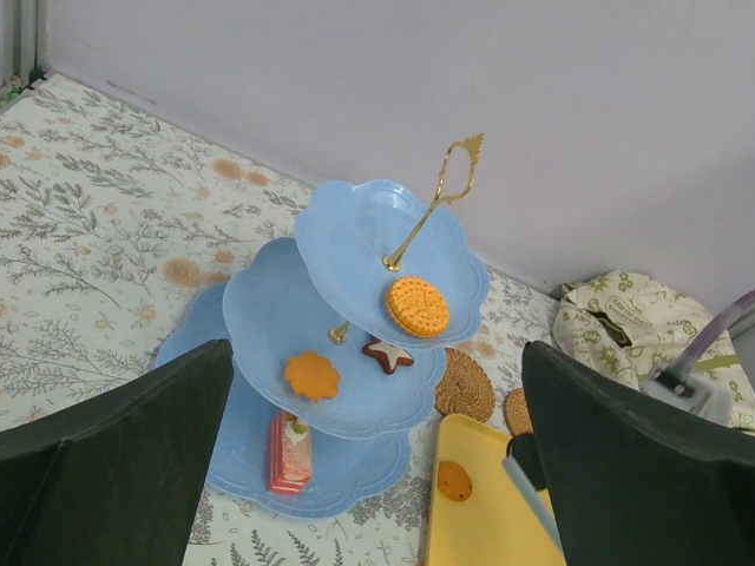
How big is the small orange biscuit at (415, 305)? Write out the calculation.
True size: about 4.7 cm
Edge pixels: (393, 283), (442, 331)
Size in pixels = sqrt((442 - 393)^2 + (331 - 283)^2) = 69 px
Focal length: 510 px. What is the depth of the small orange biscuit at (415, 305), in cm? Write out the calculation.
Distance from the camera = focal length * true size / size in pixels = 510 * 4.7 / 69 = 34.7 cm
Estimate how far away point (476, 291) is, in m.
0.393
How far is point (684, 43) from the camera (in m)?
0.602
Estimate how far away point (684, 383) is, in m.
0.327
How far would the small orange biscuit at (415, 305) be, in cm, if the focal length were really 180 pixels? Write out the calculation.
Distance from the camera = focal length * true size / size in pixels = 180 * 4.7 / 69 = 12.3 cm
